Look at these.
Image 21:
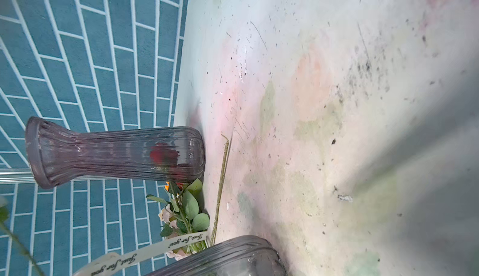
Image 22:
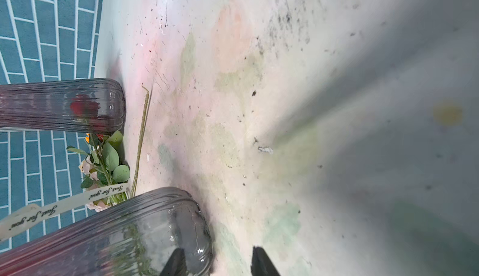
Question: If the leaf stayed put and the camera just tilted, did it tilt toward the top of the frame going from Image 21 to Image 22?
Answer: no

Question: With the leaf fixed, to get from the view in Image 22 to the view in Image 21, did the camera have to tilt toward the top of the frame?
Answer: yes

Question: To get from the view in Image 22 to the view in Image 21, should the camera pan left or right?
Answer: left

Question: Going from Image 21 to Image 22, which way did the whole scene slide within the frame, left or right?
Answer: left

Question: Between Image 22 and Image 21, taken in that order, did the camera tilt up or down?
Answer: up

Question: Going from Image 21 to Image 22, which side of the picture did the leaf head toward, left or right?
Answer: left

